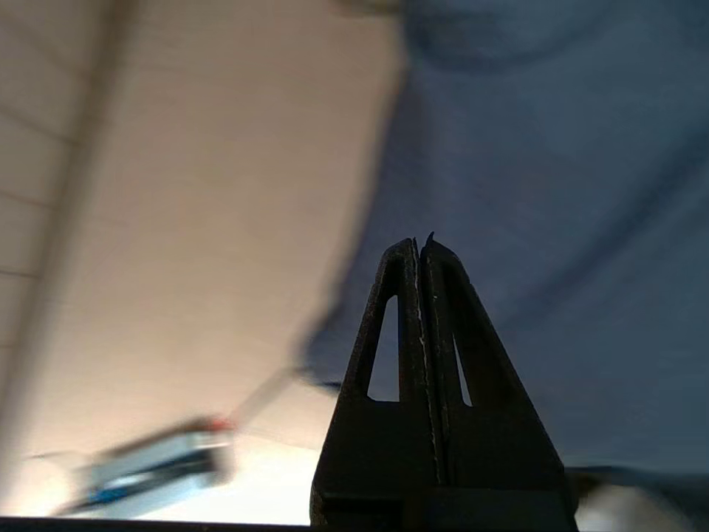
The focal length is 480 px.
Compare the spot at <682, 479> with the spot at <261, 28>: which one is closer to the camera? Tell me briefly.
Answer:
That would be the spot at <682, 479>.
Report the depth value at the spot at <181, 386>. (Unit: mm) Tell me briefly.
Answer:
Approximately 991 millimeters.
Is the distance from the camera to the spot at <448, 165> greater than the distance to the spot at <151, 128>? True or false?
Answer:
False
